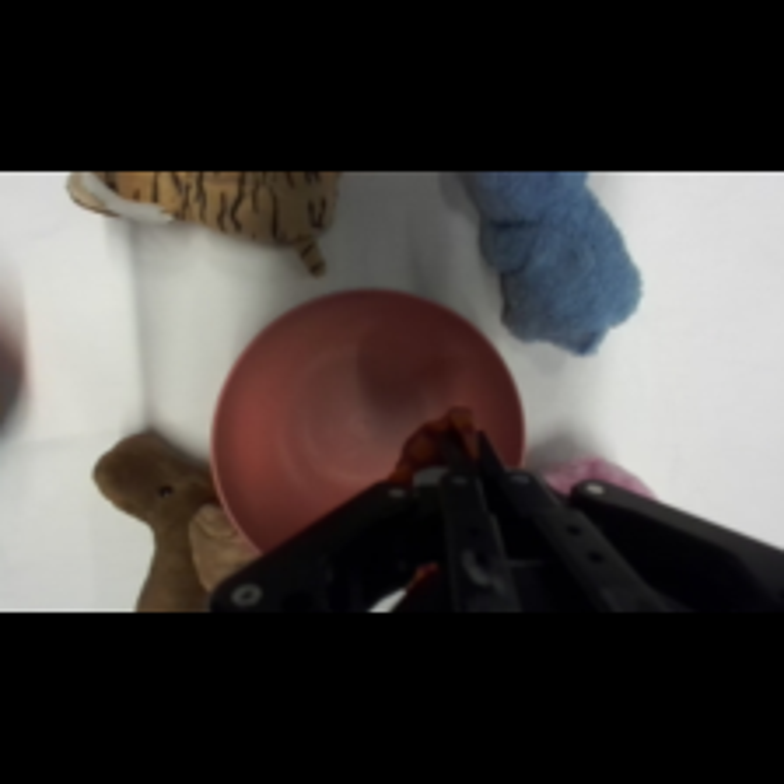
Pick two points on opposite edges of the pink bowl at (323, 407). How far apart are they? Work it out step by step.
Actual size ≈ 16.8 cm
Edge pixels: (213, 453), (497, 354)
Size in pixels = √((497 − 213)² + (453 − 354)²) = 301 px
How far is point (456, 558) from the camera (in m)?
0.079
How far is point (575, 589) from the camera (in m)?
0.076
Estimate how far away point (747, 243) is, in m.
0.309
